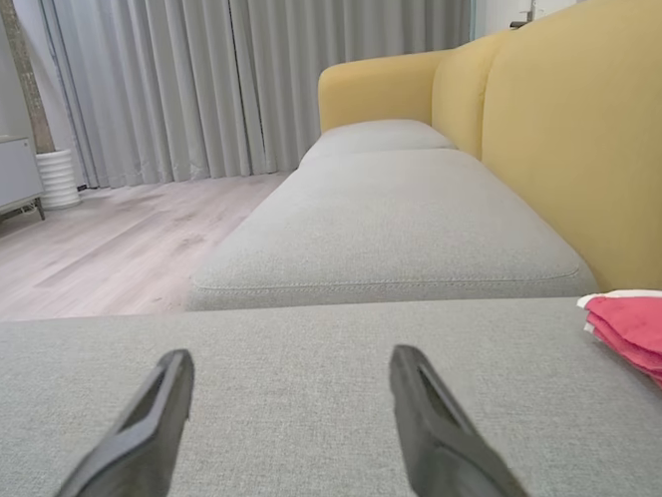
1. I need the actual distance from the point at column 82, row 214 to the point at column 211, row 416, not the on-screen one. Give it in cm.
About 301.2 cm apart.
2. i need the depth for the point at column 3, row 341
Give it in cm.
The point at column 3, row 341 sits about 43.4 cm away.
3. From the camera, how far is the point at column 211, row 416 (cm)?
The camera is 28.8 cm from the point at column 211, row 416.
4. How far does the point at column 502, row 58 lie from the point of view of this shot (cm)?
Close to 140.7 cm.
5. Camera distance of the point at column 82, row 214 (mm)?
That's 2917 mm.
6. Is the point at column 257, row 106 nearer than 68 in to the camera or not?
no
